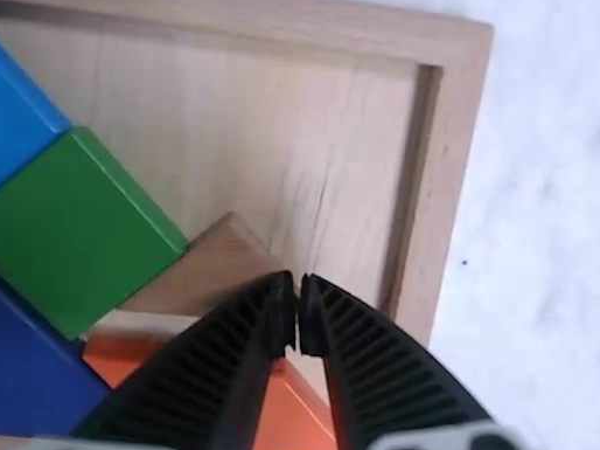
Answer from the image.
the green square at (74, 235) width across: 35 mm
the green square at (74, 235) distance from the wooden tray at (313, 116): 58 mm
